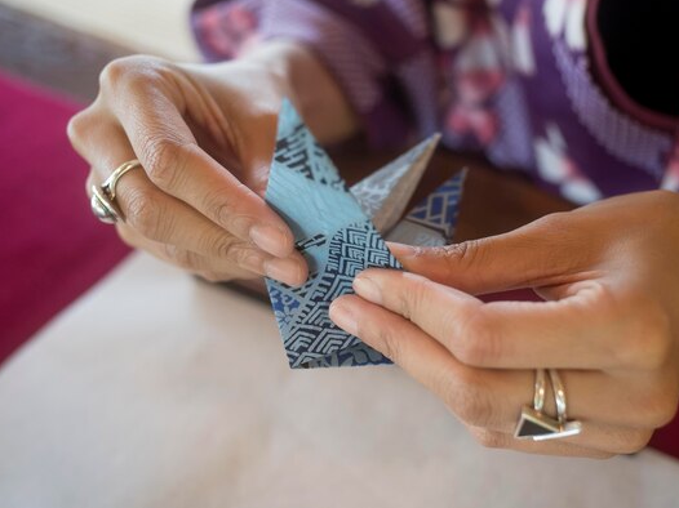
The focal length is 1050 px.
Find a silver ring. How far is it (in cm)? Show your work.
Position in the image: (542, 420)
Edges: (542, 440), (551, 369)
Span in the image = sqrt((551 - 542)**2 + (440 - 369)**2) = 72 px
Physical span ~ 2.3 cm
Distance from the camera = focal length * physical span / span in the image = 1050 * 2.3 / 72 = 33.5 cm
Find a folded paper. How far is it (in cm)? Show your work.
Position in the image: (338, 237)
Edges: (313, 366), (325, 152)
Span in the image = sqrt((325 - 313)**2 + (366 - 152)**2) = 214 px
Physical span ~ 7.1 cm
Distance from the camera = focal length * physical span / span in the image = 1050 * 7.1 / 214 = 34.8 cm
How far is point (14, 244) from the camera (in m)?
0.489
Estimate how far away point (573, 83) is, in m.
0.501
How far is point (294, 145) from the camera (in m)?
0.335
